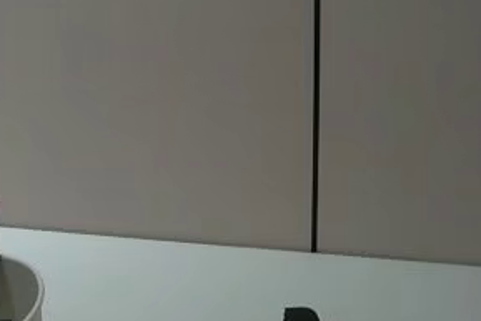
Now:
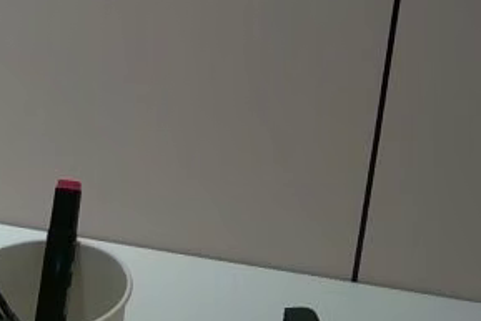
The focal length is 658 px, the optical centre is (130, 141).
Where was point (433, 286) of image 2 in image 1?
[388, 251]
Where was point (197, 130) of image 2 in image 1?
[140, 118]
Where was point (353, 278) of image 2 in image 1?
[312, 249]
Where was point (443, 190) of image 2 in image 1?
[386, 156]
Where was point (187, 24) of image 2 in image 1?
[114, 15]
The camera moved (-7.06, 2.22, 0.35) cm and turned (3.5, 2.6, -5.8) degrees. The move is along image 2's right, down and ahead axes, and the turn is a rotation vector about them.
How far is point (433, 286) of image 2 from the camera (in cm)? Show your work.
Match in image 1: (388, 251)
Lens distortion: small
Corrected for the turn = (388, 251) rotated by (-3.5, -2.6, 5.8) degrees = (343, 315)
Parallax in x = 343 - 433 = -90 px
Pixels from centre = 343 - 130 = 213 px
Depth = (focal length · move right - pixels from centre · move ahead) / parallax = (658 · (-7.06) - 213 · 0.35) / (-90) = (-4645.48 - 74.55) / (-90) = -4720.03 / (-90) = 52.4 cm
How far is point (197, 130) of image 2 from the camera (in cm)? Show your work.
Match in image 1: (140, 118)
Lens distortion: small
Corrected for the turn = (140, 118) rotated by (-3.5, -2.6, 5.8) degrees = (110, 158)
Parallax in x = 110 - 197 = -87 px
Pixels from centre = 110 - 130 = -20 px
Depth = (focal length · move right - pixels from centre · move ahead) / parallax = (658 · (-7.06) - (-20) · 0.35) / (-87) = (-4645.48 - (-7)) / (-87) = -4638.48 / (-87) = 53.3 cm
